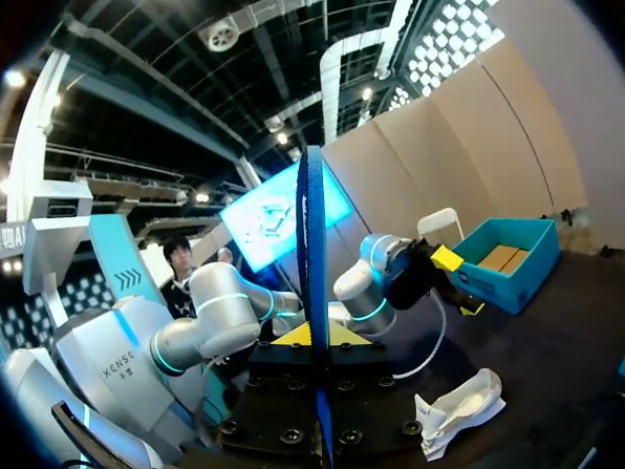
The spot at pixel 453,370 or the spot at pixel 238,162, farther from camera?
the spot at pixel 238,162

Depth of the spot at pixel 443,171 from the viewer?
approx. 194 centimeters

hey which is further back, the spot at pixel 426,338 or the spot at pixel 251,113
the spot at pixel 251,113

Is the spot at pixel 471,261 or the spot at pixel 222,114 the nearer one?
the spot at pixel 471,261

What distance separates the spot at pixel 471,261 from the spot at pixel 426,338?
approx. 39 centimeters

